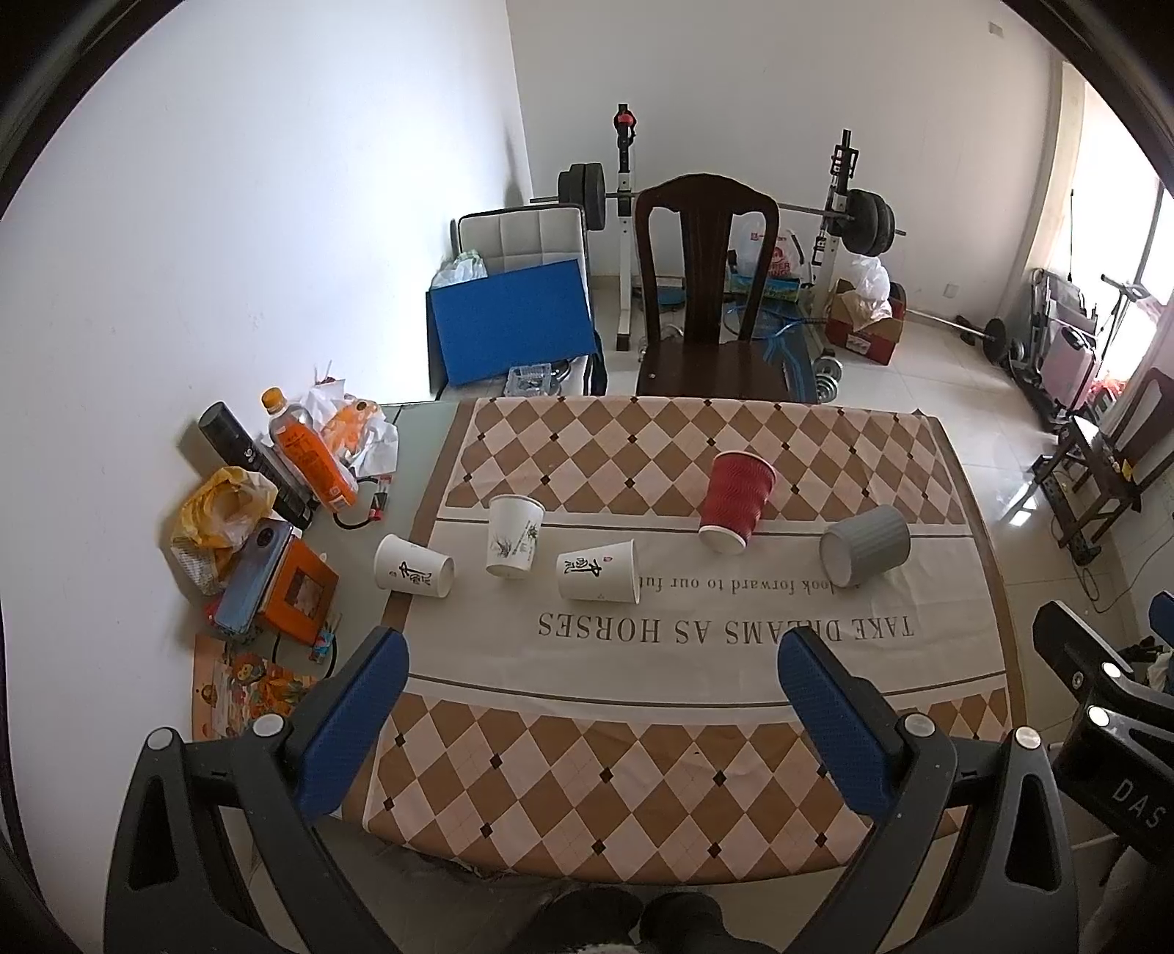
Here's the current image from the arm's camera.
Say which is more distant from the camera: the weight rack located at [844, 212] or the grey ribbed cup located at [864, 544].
I'd go with the weight rack.
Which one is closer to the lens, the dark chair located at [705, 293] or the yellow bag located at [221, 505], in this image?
That would be the yellow bag.
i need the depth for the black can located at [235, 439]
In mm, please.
Somewhere near 470 mm.
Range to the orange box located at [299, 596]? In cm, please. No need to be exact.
About 49 cm from the camera.
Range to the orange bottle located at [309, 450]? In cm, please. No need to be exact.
I'd estimate 54 cm.
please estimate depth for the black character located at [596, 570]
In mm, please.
Its depth is about 496 mm.
